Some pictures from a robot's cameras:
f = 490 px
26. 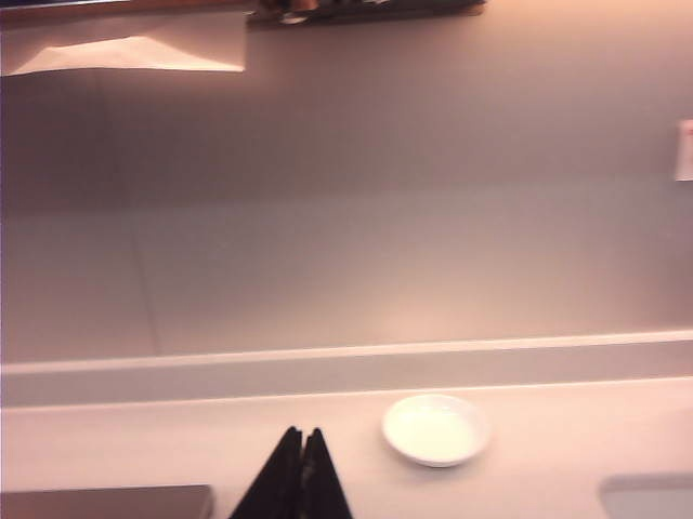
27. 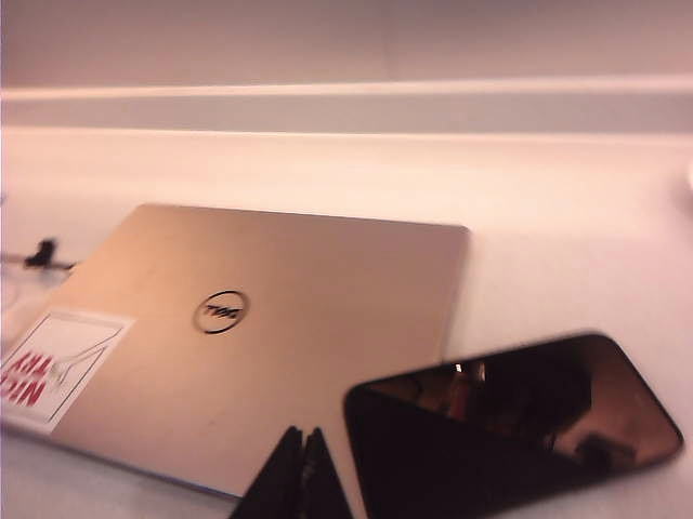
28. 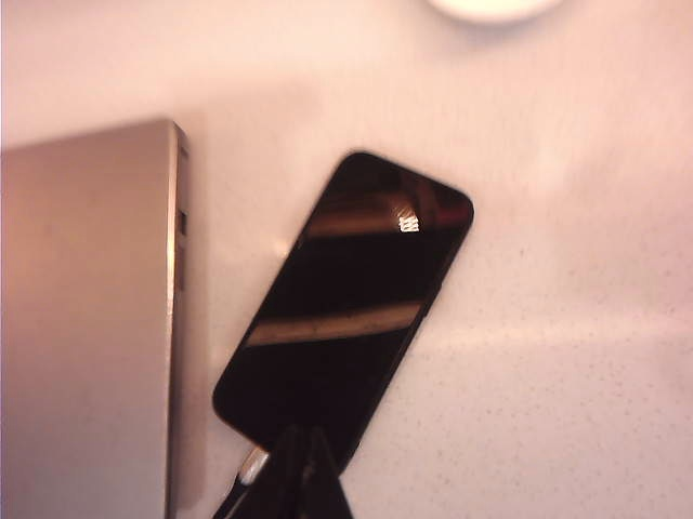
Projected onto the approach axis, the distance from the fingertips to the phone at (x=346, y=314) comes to 5.5 inches.
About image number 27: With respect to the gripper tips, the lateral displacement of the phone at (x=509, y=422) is 3.6 inches right.
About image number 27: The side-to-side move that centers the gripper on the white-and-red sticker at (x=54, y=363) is 8.2 inches left.
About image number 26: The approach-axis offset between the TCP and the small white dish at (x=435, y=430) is 10.7 inches.
